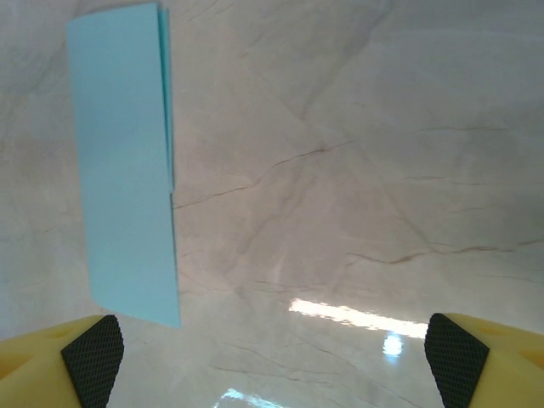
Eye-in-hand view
* **side shift to align with the light blue paper @ column 116, row 46:** left by 9.6 centimetres
* **Cam-frame TCP up/down to face the light blue paper @ column 116, row 46:** up
* **the light blue paper @ column 116, row 46 distance along gripper axis:** 15.8 centimetres
